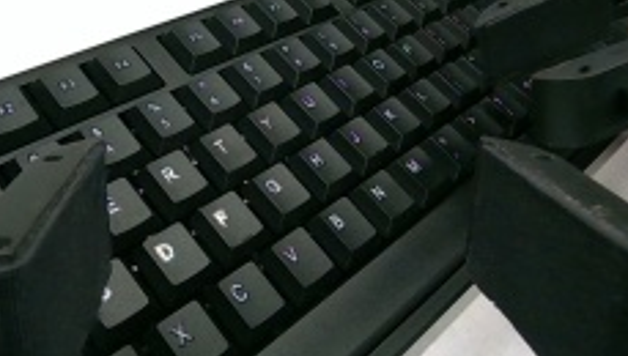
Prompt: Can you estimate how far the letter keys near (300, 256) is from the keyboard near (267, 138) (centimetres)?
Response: approximately 3.9 centimetres

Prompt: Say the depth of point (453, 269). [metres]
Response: approximately 0.186 metres

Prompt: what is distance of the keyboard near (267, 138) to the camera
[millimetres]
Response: approximately 181 millimetres

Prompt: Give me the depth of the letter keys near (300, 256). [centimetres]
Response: approximately 16.3 centimetres

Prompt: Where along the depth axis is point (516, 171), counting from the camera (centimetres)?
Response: approximately 9.0 centimetres

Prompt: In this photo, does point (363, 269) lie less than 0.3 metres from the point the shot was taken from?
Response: yes

